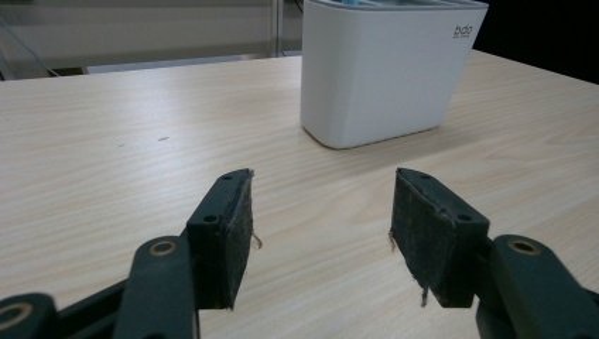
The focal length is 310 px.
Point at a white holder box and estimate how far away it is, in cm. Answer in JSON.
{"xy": [386, 50], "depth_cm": 21.9}
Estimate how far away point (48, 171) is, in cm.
21.5
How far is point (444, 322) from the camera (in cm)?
14.2
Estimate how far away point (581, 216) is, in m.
0.210
